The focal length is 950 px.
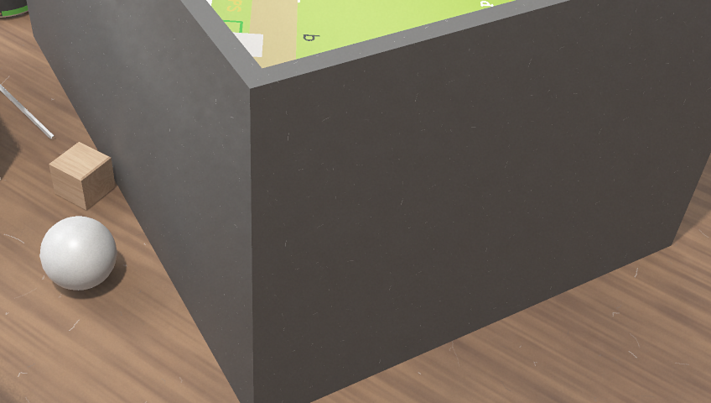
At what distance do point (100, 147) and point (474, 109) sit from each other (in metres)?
0.311

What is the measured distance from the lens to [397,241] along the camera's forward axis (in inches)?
17.97

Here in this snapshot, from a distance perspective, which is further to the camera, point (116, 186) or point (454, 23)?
point (116, 186)

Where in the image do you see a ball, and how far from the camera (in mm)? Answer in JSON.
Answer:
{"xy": [78, 253], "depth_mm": 529}

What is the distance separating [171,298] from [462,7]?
248 mm

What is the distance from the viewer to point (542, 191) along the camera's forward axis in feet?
1.622

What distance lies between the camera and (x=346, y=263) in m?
0.446

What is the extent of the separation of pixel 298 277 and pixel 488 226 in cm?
11.2

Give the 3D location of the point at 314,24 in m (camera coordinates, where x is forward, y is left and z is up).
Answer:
(0.549, 0.024, 0.102)

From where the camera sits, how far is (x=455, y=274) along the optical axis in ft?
1.650

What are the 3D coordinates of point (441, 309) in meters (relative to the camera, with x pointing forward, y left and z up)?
(0.519, -0.047, -0.059)

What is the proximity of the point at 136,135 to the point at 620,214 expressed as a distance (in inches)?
11.16

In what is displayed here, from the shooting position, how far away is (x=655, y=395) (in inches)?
20.85

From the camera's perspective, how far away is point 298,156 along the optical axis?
38.3cm

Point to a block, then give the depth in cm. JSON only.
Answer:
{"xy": [82, 175], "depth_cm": 58.9}

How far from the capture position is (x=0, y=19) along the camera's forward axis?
75.4 centimetres

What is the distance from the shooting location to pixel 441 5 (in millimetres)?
577

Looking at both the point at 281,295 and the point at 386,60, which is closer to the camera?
the point at 386,60

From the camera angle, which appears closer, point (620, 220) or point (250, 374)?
point (250, 374)
